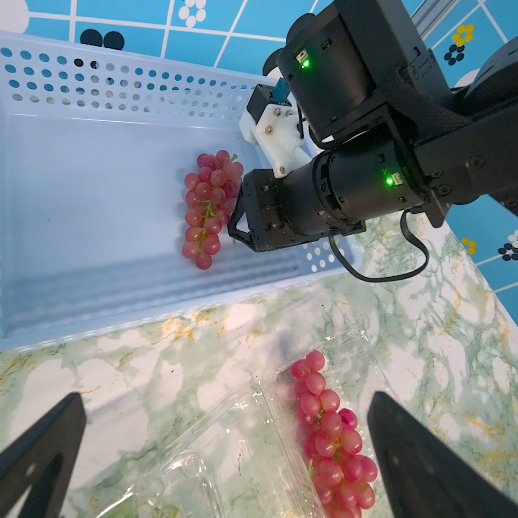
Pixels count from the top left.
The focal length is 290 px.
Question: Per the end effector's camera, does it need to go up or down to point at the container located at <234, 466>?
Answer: down

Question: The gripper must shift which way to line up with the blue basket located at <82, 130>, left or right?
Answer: left

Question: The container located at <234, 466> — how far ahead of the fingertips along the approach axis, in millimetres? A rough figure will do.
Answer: about 85 mm

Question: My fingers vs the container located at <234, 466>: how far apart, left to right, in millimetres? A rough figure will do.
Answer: right: 12 mm

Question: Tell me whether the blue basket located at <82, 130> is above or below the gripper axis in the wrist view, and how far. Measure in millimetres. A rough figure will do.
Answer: up: 45 mm

